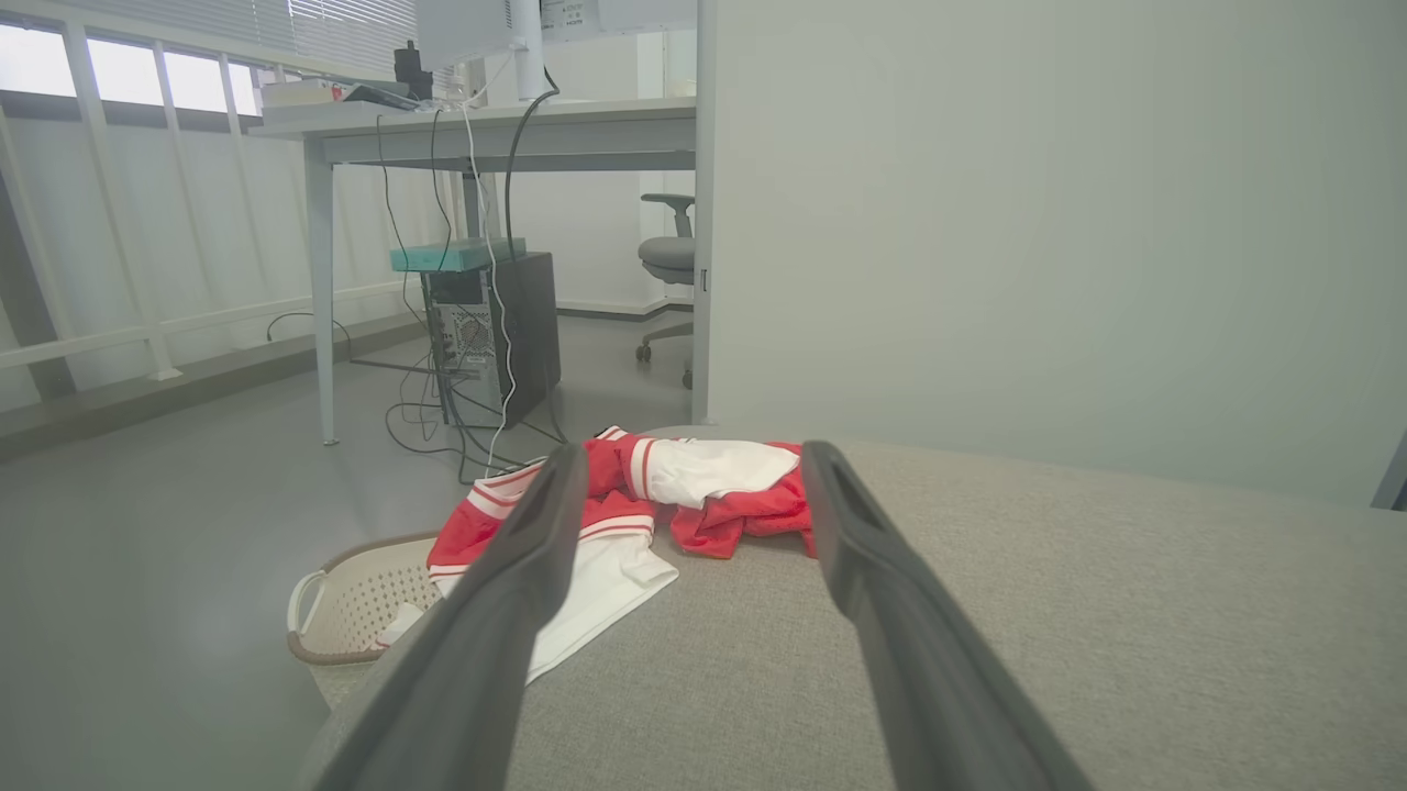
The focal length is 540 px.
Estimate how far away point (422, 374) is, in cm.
205.2
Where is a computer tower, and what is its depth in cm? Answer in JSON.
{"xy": [462, 303], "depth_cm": 139.3}
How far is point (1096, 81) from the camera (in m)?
0.633
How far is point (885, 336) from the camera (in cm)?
82.2
